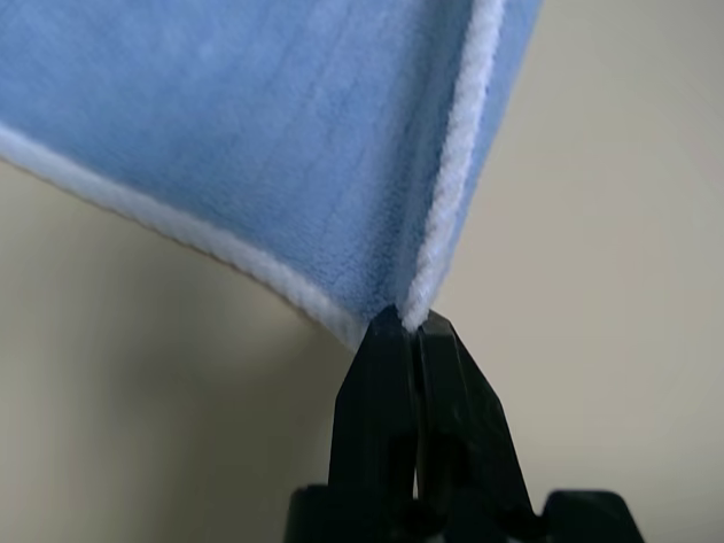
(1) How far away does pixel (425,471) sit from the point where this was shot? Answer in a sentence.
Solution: Pixel (425,471) appears at a camera distance of 3.2 in.
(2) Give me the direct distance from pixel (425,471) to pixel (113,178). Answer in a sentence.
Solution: Going straight from pixel (425,471) to pixel (113,178) covers 4.7 in.
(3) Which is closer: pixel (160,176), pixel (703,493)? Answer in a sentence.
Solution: Between pixel (703,493) and pixel (160,176), the nearer to the camera turns out to be pixel (160,176).
